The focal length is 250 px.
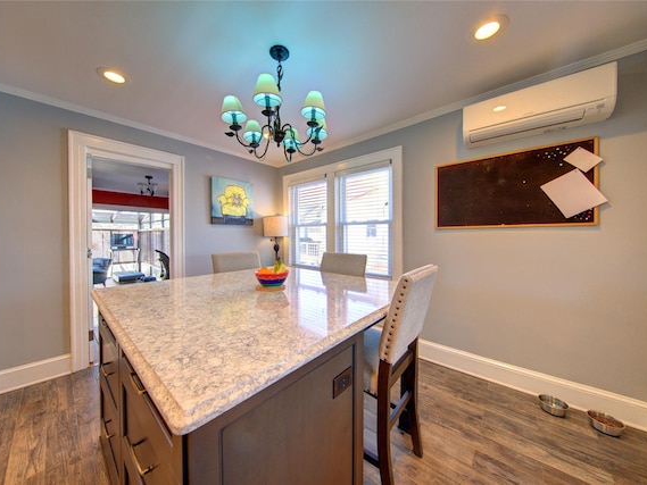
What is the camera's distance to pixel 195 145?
2975 millimetres

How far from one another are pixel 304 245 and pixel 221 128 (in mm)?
1888

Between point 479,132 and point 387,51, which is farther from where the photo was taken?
point 479,132

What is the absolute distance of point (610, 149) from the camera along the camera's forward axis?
169cm

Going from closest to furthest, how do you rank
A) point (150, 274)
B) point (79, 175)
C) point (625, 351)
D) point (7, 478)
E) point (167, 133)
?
point (7, 478) < point (625, 351) < point (79, 175) < point (167, 133) < point (150, 274)

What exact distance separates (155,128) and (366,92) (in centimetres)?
226

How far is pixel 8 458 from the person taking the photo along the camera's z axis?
1.30 metres

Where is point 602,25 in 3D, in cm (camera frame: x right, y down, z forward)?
(158, -124, 147)

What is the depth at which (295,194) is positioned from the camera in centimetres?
381

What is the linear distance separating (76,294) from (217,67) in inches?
91.5

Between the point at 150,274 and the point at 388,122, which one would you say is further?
the point at 150,274

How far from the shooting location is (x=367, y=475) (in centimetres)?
130

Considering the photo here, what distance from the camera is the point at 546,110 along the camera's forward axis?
1725 millimetres

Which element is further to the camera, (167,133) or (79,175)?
(167,133)

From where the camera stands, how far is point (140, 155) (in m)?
2.53

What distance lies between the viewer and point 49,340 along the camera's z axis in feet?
6.77

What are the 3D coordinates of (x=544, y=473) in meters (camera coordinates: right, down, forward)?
(1.13, 1.19, 1.31)

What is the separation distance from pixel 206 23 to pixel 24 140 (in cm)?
195

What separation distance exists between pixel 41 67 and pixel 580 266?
402 centimetres

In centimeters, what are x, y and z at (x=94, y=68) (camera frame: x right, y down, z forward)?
(-163, -123, 168)

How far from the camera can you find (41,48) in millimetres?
1483

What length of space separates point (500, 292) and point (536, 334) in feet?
1.19

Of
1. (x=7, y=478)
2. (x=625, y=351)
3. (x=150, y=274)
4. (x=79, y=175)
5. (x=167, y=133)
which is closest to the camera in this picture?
(x=7, y=478)
